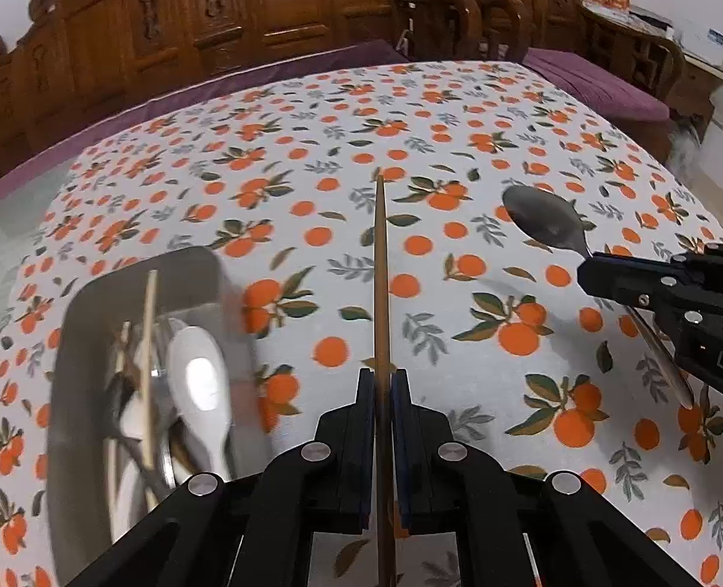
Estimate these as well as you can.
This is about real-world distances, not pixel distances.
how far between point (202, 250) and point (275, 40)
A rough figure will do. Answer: 109 centimeters
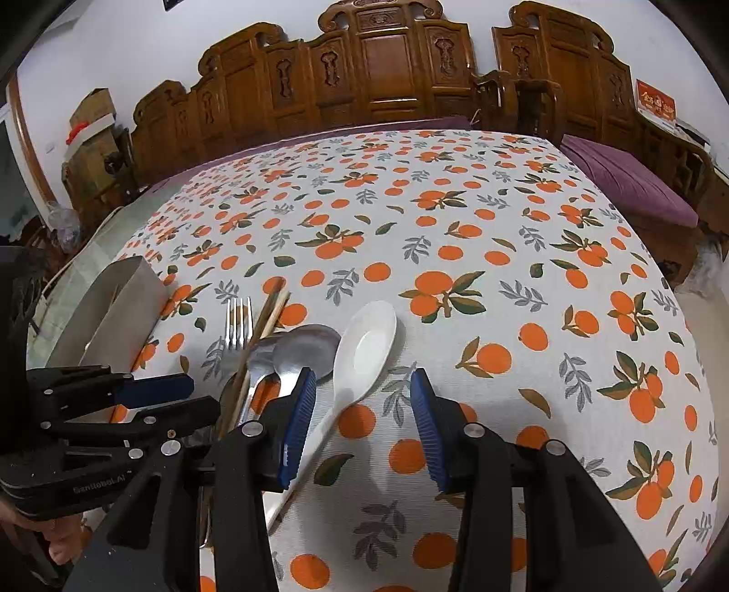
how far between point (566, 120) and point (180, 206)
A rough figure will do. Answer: 86 centimeters
